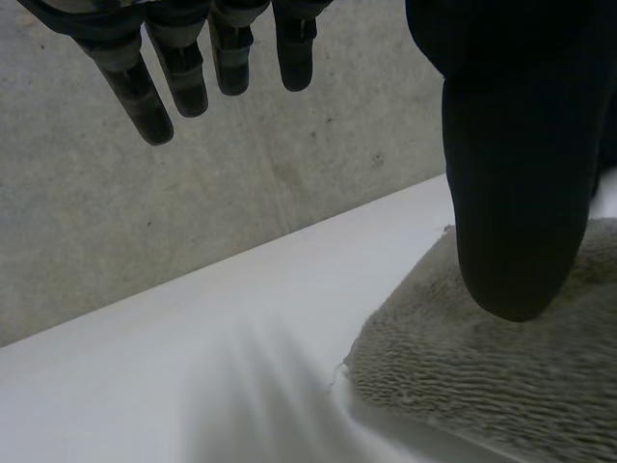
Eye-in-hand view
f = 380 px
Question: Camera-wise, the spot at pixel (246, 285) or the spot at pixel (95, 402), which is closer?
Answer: the spot at pixel (95, 402)

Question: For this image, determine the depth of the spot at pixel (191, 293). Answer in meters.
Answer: approx. 0.542 m

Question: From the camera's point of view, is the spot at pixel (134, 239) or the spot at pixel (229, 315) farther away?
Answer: the spot at pixel (134, 239)

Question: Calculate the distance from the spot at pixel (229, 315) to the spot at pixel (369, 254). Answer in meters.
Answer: approx. 0.191 m

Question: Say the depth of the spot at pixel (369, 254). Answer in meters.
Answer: approx. 0.490 m

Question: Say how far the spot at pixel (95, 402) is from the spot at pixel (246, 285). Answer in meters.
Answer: approx. 0.216 m

